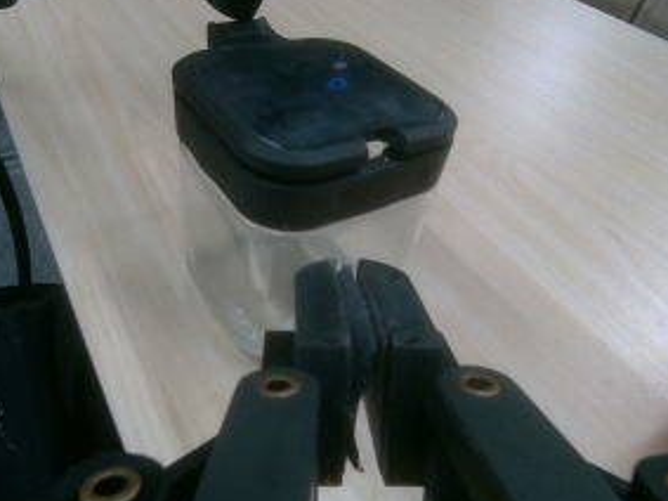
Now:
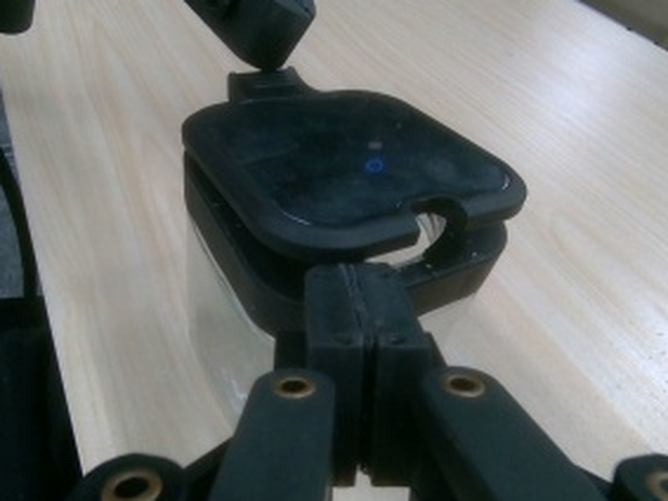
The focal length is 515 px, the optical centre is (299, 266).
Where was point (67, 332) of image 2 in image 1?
[75, 274]
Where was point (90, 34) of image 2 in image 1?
[71, 25]
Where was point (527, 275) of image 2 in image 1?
[490, 210]
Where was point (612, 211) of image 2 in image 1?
[566, 154]
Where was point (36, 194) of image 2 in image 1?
[35, 164]
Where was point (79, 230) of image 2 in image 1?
[77, 191]
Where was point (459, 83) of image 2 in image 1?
[420, 53]
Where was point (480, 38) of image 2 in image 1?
[439, 13]
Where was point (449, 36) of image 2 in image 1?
[410, 13]
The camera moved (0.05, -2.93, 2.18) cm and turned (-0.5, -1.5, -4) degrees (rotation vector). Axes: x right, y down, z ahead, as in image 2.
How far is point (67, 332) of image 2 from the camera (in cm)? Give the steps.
In image 1: (75, 274)
Lens distortion: small
With the camera's turn undone = (75, 274) rotated by (0.5, 1.5, 4) degrees = (91, 254)
Disparity in y = 254 - 332 = -78 px
Pixels from centre = 254 - 266 = -12 px
Depth = (focal length · move down - pixels from centre · move ahead) / disparity = (515 · (-2.93) - (-12) · 2.18) / (-78) = (-1508.95 - (-26.16)) / (-78) = -1482.79 / (-78) = 19.0 cm
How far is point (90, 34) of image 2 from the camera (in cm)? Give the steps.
In image 1: (71, 25)
Lens distortion: small
With the camera's turn undone = (71, 25) rotated by (0.5, 1.5, 4) degrees = (103, 7)
Disparity in y = 7 - 34 = -27 px
Pixels from centre = 7 - 266 = -259 px
Depth = (focal length · move down - pixels from centre · move ahead) / disparity = (515 · (-2.93) - (-259) · 2.18) / (-27) = (-1508.95 - (-564.62)) / (-27) = -944.33 / (-27) = 35.0 cm
